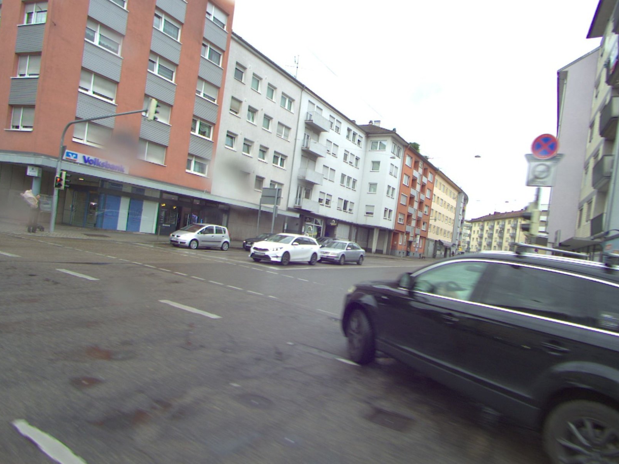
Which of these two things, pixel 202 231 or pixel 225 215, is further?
pixel 225 215

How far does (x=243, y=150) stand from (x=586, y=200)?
2593 cm

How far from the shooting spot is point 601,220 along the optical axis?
741 inches

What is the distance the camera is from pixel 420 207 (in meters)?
65.5

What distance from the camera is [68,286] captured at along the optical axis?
725cm

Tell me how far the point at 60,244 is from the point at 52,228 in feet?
17.9

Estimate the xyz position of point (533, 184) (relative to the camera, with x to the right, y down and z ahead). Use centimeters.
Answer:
(538, -110, 911)

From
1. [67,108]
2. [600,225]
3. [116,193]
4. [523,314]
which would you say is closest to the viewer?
[523,314]

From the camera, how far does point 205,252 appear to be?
21025 mm

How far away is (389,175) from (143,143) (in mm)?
34638

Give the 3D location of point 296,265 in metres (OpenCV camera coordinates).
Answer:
(-0.65, 1.57, 18.63)

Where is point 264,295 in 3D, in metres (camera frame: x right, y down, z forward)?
(-1.09, 1.49, 9.24)

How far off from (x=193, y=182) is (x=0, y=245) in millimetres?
17290

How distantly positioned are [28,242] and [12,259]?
19.2 ft

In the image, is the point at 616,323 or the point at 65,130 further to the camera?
the point at 65,130

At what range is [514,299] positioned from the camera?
374 cm

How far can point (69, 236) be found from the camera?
64.7 feet

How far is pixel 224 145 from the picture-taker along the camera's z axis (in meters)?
31.5

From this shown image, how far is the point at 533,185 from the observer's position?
910 cm

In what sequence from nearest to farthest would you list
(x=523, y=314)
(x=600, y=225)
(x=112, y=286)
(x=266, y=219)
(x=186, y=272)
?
(x=523, y=314)
(x=112, y=286)
(x=186, y=272)
(x=600, y=225)
(x=266, y=219)

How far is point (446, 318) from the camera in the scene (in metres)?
3.81

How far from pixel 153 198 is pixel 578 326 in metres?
27.2

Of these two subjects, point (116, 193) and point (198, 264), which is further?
point (116, 193)
